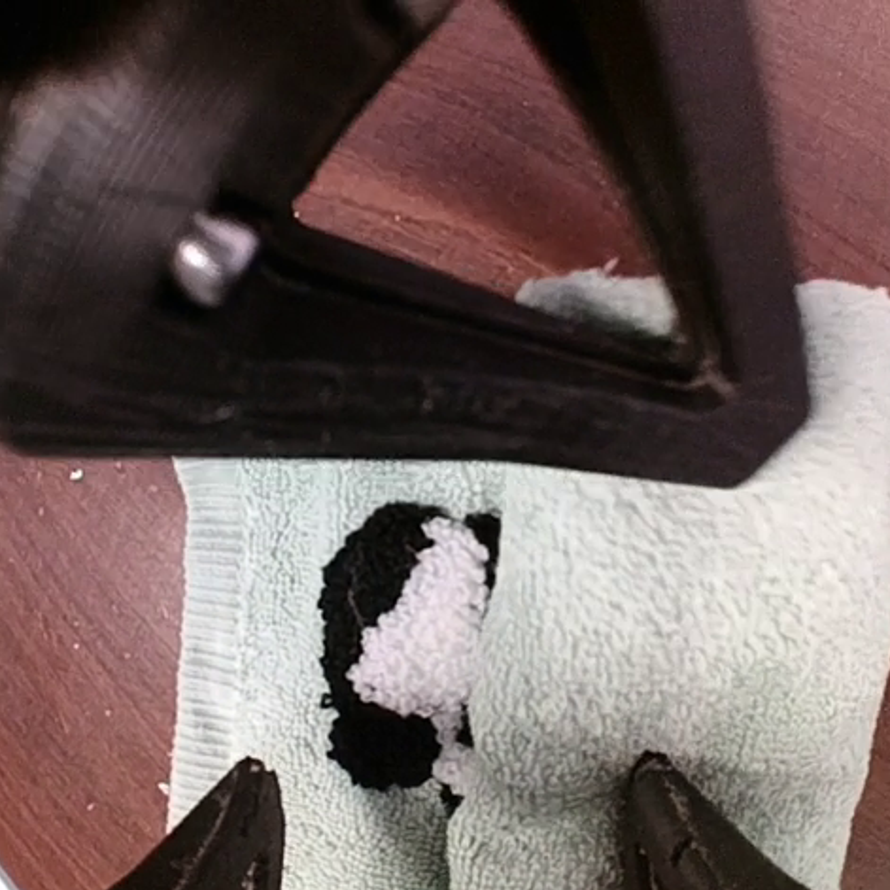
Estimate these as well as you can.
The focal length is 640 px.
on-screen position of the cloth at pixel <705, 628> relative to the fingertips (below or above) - above
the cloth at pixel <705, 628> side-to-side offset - 3 cm to the right
